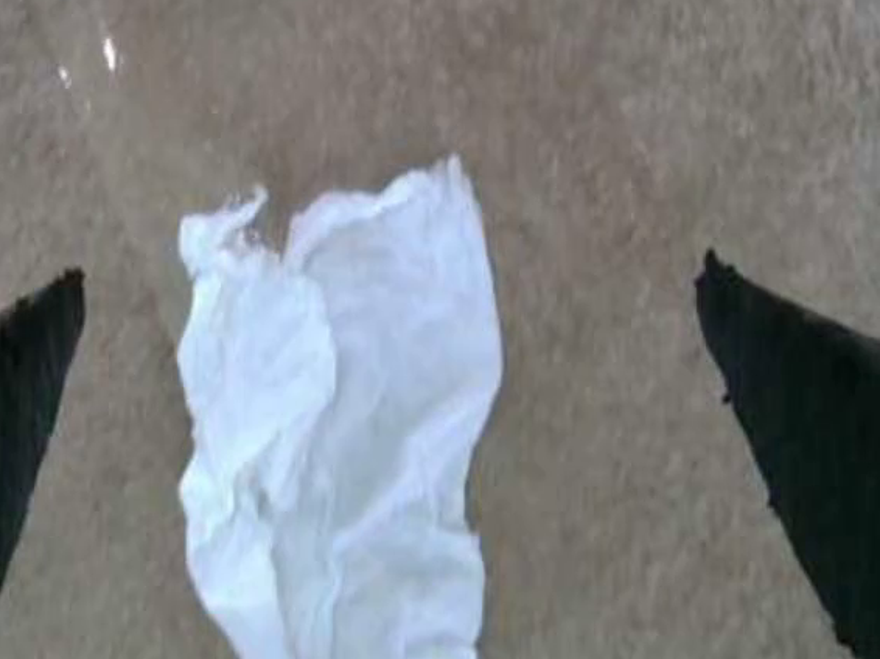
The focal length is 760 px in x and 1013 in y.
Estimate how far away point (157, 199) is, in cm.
23.5
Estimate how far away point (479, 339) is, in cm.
20.1
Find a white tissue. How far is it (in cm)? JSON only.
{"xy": [341, 359], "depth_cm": 20.1}
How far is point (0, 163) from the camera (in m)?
0.243
